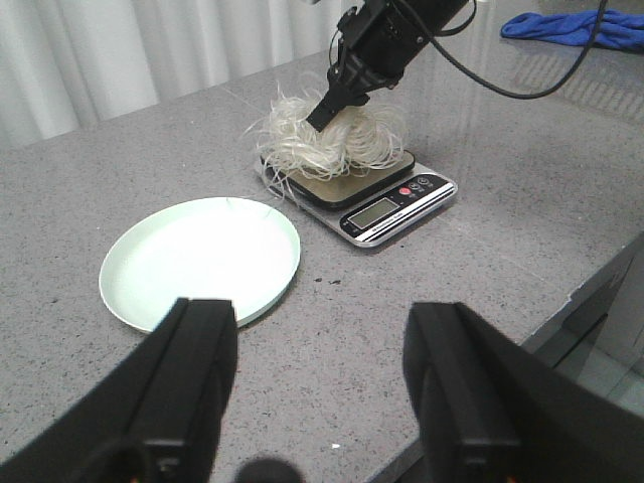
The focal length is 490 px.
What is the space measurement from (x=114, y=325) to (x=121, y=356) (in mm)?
37

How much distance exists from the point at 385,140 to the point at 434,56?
44.2cm

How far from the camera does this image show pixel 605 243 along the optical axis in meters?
0.480

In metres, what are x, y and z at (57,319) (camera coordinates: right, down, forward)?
(-0.231, 0.087, 0.434)

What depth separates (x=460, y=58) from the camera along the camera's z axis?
2.868ft

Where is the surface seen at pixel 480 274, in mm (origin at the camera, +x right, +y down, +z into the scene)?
(145, 50, 454)

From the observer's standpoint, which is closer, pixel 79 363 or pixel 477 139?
pixel 79 363

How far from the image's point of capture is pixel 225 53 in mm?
827

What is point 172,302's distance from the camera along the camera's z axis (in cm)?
43.5

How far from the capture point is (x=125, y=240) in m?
0.485

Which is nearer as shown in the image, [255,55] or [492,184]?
[492,184]

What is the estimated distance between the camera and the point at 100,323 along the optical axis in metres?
0.428

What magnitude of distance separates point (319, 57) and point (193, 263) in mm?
566

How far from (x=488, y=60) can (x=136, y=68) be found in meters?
0.579

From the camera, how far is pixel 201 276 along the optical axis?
460 millimetres

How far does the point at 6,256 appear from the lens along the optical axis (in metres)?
0.506

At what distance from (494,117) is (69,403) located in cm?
60.5

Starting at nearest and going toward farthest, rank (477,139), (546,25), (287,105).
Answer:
(287,105), (477,139), (546,25)

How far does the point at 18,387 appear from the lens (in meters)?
0.382

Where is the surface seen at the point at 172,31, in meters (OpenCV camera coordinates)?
(-0.234, -0.292, 0.773)

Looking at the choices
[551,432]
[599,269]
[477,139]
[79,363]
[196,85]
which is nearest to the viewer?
[551,432]

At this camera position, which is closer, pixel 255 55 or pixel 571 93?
pixel 571 93

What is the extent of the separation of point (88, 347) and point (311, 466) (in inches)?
8.31
